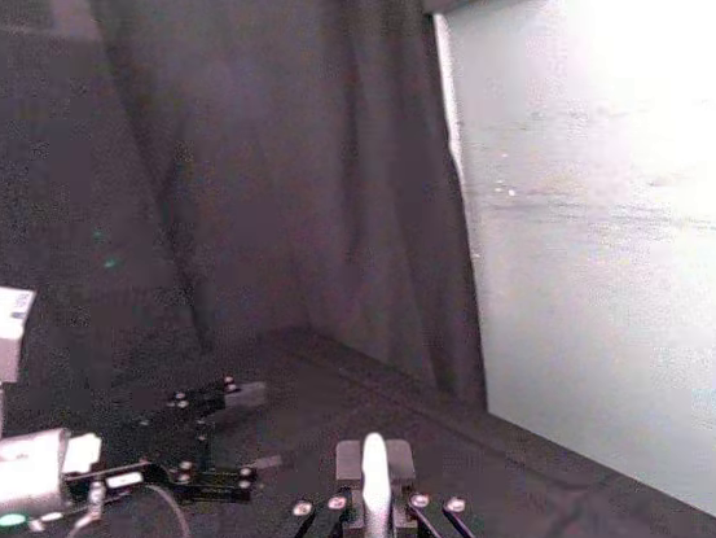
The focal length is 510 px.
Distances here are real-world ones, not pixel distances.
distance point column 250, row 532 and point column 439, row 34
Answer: 30.2in
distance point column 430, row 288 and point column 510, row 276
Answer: 5.5in
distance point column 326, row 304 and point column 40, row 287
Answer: 18.1in
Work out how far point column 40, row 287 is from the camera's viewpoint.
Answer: 28.1in
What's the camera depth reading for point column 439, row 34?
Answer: 33.0in
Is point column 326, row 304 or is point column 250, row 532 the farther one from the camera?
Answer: Point column 326, row 304
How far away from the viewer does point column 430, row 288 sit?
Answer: 36.6in
